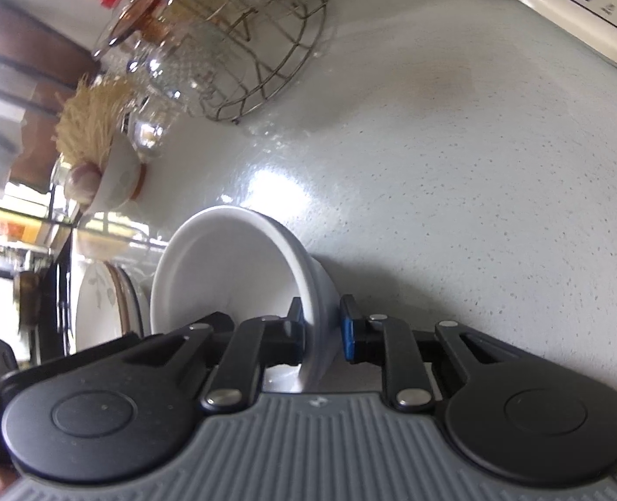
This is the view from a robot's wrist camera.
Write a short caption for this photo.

A robot gripper closes on the rim of a bowl on a countertop.

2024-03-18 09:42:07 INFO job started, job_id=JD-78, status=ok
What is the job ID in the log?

JD-78

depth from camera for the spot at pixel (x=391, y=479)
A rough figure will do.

approximately 38 millimeters

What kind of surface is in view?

It is a shiny, pale grey speckled countertop.

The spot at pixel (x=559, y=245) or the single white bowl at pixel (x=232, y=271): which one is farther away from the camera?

the single white bowl at pixel (x=232, y=271)

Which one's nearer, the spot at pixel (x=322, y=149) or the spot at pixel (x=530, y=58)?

the spot at pixel (x=530, y=58)

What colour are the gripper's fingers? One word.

Black

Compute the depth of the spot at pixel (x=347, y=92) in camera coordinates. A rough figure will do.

approximately 202 millimeters

